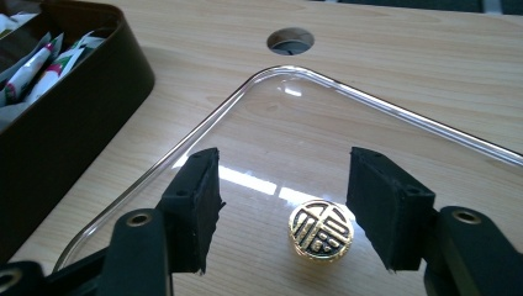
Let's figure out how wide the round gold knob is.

1.4 inches

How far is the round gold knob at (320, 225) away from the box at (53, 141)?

7.3 inches

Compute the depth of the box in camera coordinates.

7.2 inches

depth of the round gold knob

6.3 inches

